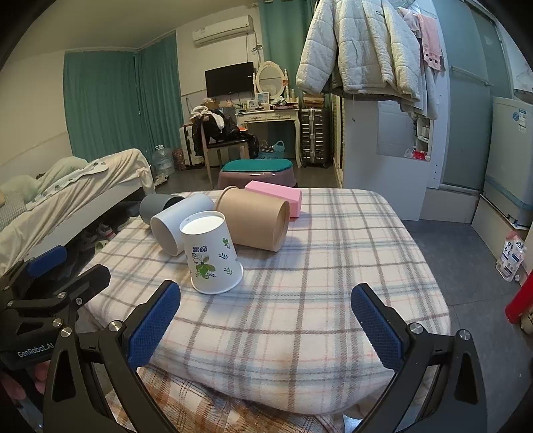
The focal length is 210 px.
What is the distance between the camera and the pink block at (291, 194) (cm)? 34.6cm
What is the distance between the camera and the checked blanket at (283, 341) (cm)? 17.3cm
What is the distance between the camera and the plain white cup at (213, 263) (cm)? 21.9cm
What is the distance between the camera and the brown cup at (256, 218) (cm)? 26.0cm
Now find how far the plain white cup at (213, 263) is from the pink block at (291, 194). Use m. 0.187m
